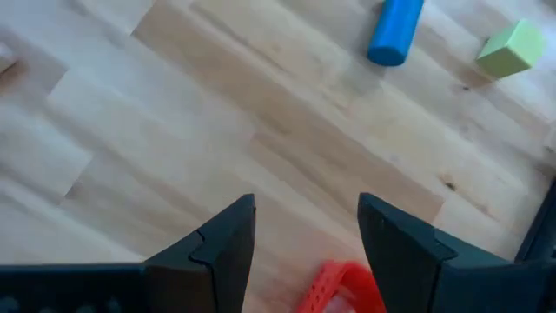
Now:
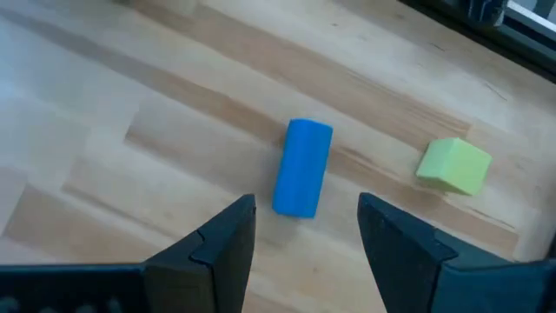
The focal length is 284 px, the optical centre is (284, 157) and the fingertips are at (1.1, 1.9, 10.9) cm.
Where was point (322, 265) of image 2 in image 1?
[397, 119]
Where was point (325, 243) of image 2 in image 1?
[403, 101]
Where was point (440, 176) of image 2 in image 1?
[507, 45]
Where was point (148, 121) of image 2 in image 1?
out of view
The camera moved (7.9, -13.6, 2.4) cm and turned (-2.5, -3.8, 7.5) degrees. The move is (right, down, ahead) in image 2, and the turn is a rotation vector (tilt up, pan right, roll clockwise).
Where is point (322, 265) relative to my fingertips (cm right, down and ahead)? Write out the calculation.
In image 1: (397, 119)
Lens distortion: small
Without the rotation = (397, 119) rotated by (2.5, 3.8, -7.5) degrees = (413, 89)
Parallax in y = 89 - 265 = -176 px
Pixels from centre = 89 - 157 = -68 px
Depth = (focal length · move down - pixels from centre · move ahead) / parallax = (284 · (-13.6) - (-68) · 2.4) / (-176) = (-3862.4 - (-163.2)) / (-176) = -3699.2 / (-176) = 21.0 cm
Right of the camera = (x - centre x) · depth / focal length = (322 - 284) · 21.0 / 284 = 2.8 cm
Down from the camera = (y - centre y) · depth / focal length = (265 - 157) · 21.0 / 284 = 8.0 cm
From the fingertips = (right, down, depth) - fingertips = (2.8, 8.0, 21.0) - (1.1, 1.9, 10.9) = (1.7, 6.1, 10.1) cm
Is that point where the fingertips would close? no
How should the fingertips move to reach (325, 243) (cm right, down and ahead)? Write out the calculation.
In image 1: (403, 101)
Lens distortion: small
Without the rotation = (403, 101) rotated by (2.5, 3.8, -7.5) degrees = (418, 69)
Parallax in y = 69 - 243 = -174 px
Pixels from centre = 69 - 157 = -88 px
Depth = (focal length · move down - pixels from centre · move ahead) / parallax = (284 · (-13.6) - (-88) · 2.4) / (-174) = (-3862.4 - (-211.2)) / (-174) = -3651.2 / (-174) = 21.0 cm
Right of the camera = (x - centre x) · depth / focal length = (325 - 284) · 21.0 / 284 = 3.0 cm
Down from the camera = (y - centre y) · depth / focal length = (243 - 157) · 21.0 / 284 = 6.4 cm
From the fingertips = (right, down, depth) - fingertips = (3.0, 6.4, 21.0) - (1.1, 1.9, 10.9) = (1.9, 4.5, 10.1) cm
Is that point where the fingertips would close? no
